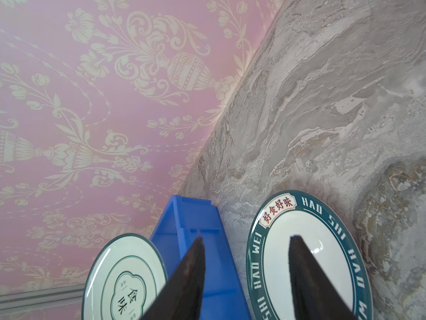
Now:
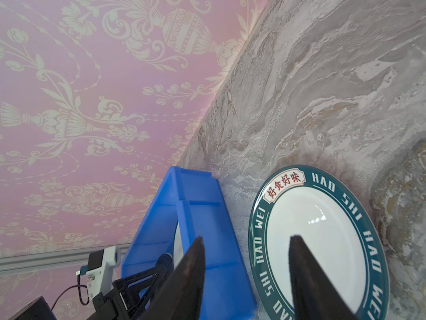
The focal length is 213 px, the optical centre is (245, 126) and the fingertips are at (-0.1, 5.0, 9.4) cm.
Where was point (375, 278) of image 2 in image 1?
[360, 294]
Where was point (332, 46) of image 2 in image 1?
[315, 84]
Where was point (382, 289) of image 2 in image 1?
[366, 304]
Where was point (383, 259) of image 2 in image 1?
[365, 275]
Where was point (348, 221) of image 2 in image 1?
[335, 241]
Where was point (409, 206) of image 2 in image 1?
[386, 225]
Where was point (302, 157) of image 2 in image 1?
[293, 183]
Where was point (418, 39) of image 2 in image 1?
[382, 80]
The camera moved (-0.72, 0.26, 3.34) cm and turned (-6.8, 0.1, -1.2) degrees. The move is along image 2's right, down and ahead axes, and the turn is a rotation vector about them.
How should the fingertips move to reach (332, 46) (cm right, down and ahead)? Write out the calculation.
Same point in image 1: (315, 84)
Lens distortion: small
Corrected for the turn = (315, 84) rotated by (6.8, -0.1, 1.2) degrees = (318, 59)
Parallax in x = 318 - 332 = -14 px
Pixels from centre = 318 - 245 = 73 px
Depth = (focal length × move right - pixels from centre × move ahead) / parallax = (213 × (-0.72) - 73 × 3.34) / (-14) = (-153.36 - 243.82) / (-14) = -397.18 / (-14) = 28.4 cm
Right of the camera ≈ 11.6 cm
Down from the camera ≈ -10.0 cm
Offset = (right, down, depth) - fingertips = (11.6, -10.0, 28.4) - (-0.1, 5.0, 9.4) = (11.7, -15.0, 19.0) cm
Between the fingers? no
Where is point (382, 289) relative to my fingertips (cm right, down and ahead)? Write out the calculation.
Same point in image 1: (366, 304)
Lens distortion: small
Corrected for the turn = (366, 304) rotated by (6.8, -0.1, 1.2) degrees = (352, 267)
Parallax in x = 352 - 382 = -30 px
Pixels from centre = 352 - 245 = 107 px
Depth = (focal length × move right - pixels from centre × move ahead) / parallax = (213 × (-0.72) - 107 × 3.34) / (-30) = (-153.36 - 357.38) / (-30) = -510.74 / (-30) = 17.0 cm
Right of the camera ≈ 10.9 cm
Down from the camera ≈ 12.2 cm
Offset = (right, down, depth) - fingertips = (10.9, 12.2, 17.0) - (-0.1, 5.0, 9.4) = (11.0, 7.2, 7.6) cm
Between the fingers? no
